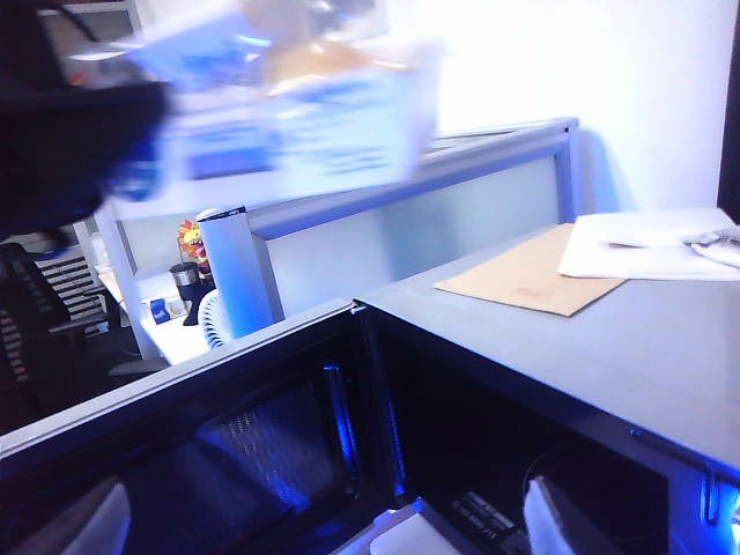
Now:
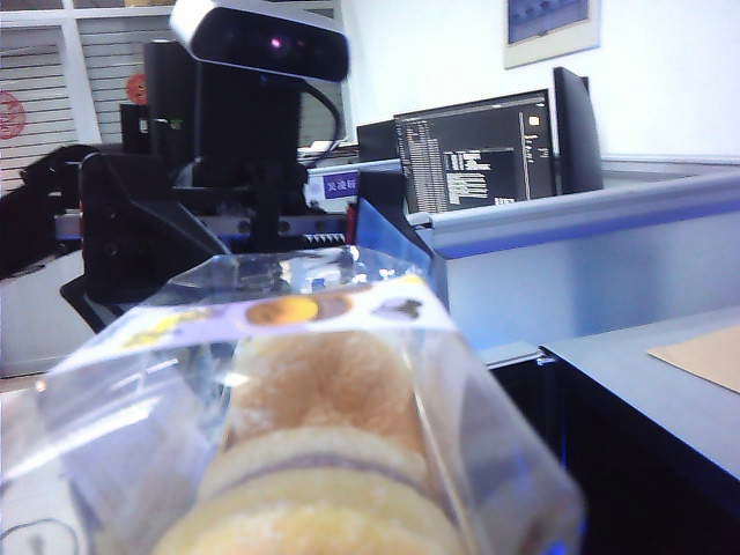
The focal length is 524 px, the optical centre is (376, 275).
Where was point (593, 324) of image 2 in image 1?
hidden
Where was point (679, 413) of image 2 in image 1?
[453, 324]
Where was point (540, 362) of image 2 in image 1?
[353, 311]
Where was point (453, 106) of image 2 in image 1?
hidden
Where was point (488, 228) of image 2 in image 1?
[301, 205]
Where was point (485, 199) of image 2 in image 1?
hidden
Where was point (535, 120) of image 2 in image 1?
hidden
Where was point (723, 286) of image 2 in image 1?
[507, 231]
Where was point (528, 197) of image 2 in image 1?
hidden
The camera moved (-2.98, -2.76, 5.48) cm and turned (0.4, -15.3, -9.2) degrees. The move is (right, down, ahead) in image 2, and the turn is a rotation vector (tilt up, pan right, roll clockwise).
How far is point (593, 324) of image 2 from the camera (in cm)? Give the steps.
In image 1: hidden, so can't triangulate
Depth ≈ 66.3 cm
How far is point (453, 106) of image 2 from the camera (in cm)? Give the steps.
In image 1: hidden, so can't triangulate
Depth ≈ 141.8 cm
